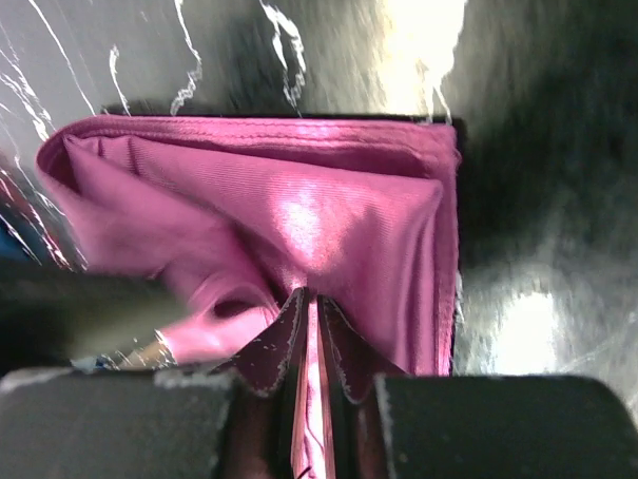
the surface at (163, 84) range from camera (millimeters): 129
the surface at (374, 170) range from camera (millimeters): 104
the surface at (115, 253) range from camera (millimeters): 154
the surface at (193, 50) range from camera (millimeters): 114
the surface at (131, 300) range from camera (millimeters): 133
